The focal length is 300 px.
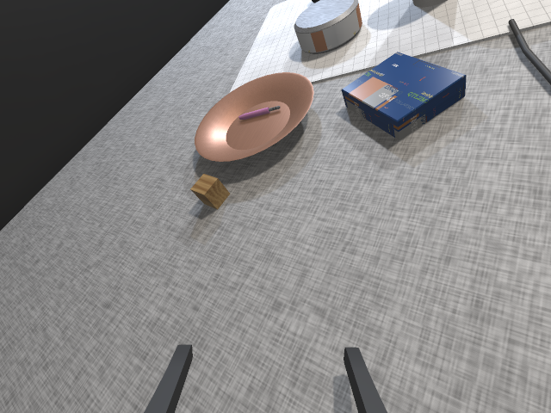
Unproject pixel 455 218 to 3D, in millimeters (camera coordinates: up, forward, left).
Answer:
(-8, 201, -119)

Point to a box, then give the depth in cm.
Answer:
(404,94), 26.0 cm

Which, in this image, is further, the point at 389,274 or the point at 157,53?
the point at 157,53

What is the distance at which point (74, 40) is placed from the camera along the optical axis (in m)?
0.512

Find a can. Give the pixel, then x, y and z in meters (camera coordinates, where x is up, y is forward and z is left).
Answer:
(328,25), at (0.218, 0.366, -0.064)

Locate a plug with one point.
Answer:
[257,113]

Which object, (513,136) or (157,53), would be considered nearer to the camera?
(513,136)

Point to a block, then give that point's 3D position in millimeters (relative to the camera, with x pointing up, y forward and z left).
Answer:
(210, 191), at (14, 288, 61)

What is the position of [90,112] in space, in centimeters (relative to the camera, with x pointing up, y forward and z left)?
(17.1, 55.1, 33.5)

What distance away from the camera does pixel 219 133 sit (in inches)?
14.36

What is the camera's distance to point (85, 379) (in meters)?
0.242

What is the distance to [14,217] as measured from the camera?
0.484 metres

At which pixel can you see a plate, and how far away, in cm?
(259, 130), 34.2 cm

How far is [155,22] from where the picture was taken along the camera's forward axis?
615 mm

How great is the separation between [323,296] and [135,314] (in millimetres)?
166

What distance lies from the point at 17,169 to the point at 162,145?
0.843 ft

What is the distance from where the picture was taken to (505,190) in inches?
7.81

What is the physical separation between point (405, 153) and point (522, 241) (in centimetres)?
10.3

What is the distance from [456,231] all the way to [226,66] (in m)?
0.444

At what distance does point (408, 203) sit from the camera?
22.1cm

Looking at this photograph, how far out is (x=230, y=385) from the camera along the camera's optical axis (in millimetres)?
194

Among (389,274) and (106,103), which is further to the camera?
(106,103)
